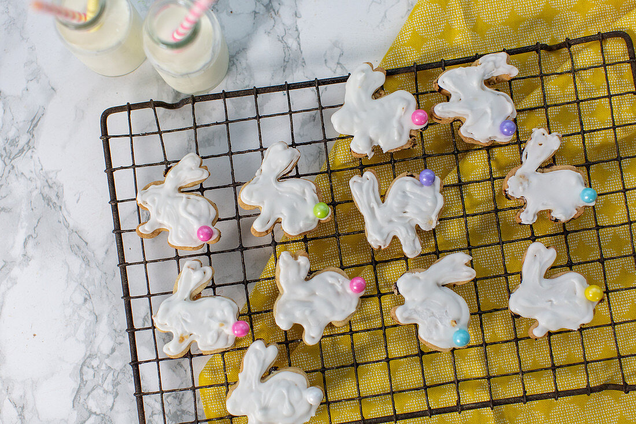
<question>How wide should I open the fingers to get around the rabbit cookie with blue tail at (436, 302)? No need to be exact. Tell me briefly.</question>
<answer>I'd estimate 61 millimetres.</answer>
<question>I'm wondering whether the bunny-shaped cookie at (377, 114) is less wide than 100 millimetres. (yes/no)</question>
<answer>yes</answer>
<question>Could you tell me the width of the rabbit cookie with pink tail at (198, 314)? No need to be exact. Tell me briefly.</question>
<answer>Maybe 58 millimetres.</answer>
